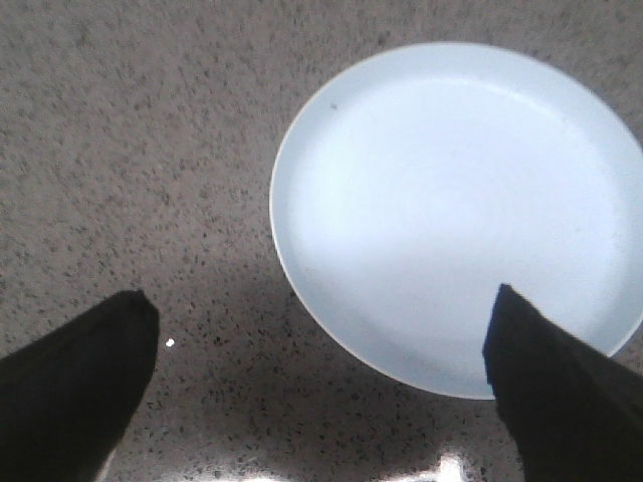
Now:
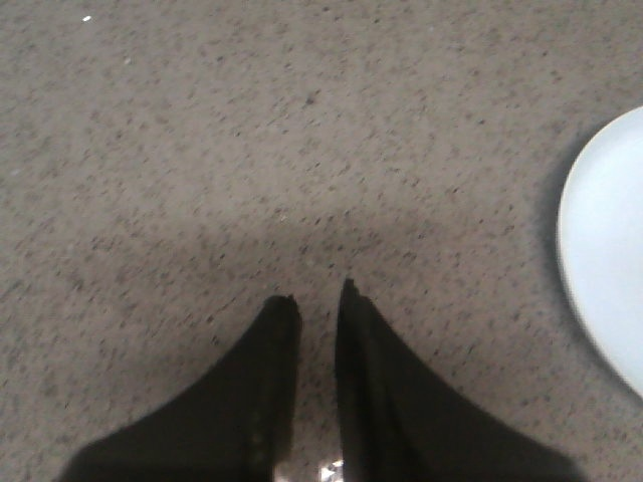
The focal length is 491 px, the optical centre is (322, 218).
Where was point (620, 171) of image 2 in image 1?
out of view
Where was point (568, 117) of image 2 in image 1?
out of view
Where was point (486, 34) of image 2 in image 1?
out of view
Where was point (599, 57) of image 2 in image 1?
out of view
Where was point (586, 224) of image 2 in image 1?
out of view
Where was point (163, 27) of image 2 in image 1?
out of view
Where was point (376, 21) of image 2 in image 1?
out of view
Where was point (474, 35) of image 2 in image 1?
out of view
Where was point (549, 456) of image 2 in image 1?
on the gripper
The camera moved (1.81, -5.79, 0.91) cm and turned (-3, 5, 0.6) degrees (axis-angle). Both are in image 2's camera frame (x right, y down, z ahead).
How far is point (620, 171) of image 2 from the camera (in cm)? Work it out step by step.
Same point in image 1: out of view, so can't triangulate
Estimated depth: about 27.2 cm
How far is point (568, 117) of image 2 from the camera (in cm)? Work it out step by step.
Same point in image 1: out of view, so can't triangulate
Estimated depth: about 28.7 cm
